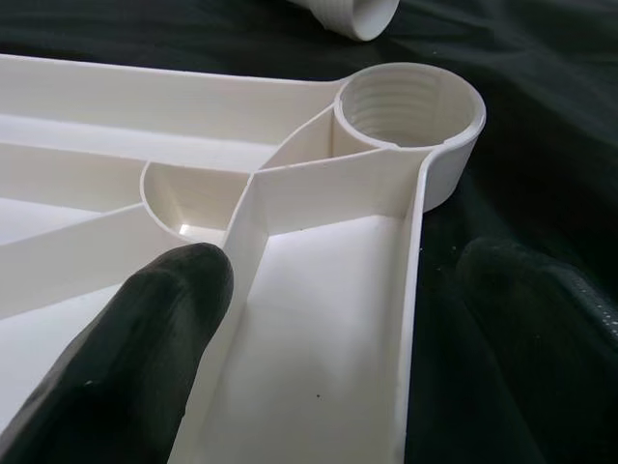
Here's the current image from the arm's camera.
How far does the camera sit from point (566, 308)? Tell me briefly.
About 6.4 centimeters from the camera.
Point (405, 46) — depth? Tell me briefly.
Depth: 25.2 centimeters.
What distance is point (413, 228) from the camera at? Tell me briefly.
Close to 12.0 centimeters.
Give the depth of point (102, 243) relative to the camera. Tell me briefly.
14.4 centimeters, roughly.
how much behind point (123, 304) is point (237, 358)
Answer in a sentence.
I'd say 7.2 centimeters.
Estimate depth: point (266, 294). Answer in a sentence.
It's 15.2 centimeters away.
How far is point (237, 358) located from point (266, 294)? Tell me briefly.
2.6 centimeters or so.
